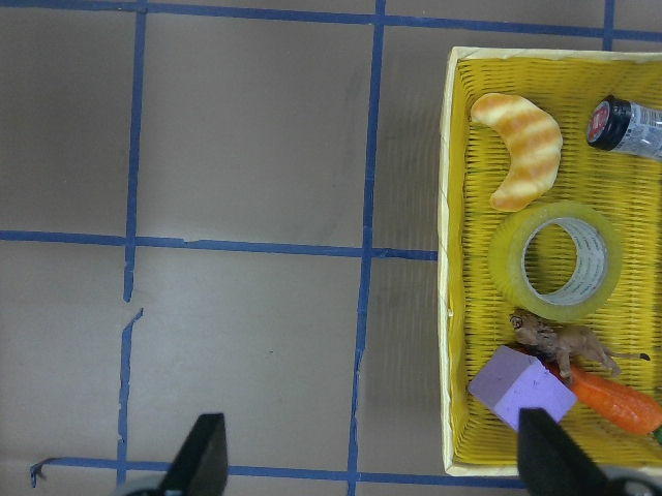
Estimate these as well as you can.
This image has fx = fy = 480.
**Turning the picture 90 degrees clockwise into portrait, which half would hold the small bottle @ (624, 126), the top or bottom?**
bottom

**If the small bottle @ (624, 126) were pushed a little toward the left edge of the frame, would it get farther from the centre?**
no

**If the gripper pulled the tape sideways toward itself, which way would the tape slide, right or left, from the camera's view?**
left

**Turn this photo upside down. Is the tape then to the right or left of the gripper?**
left

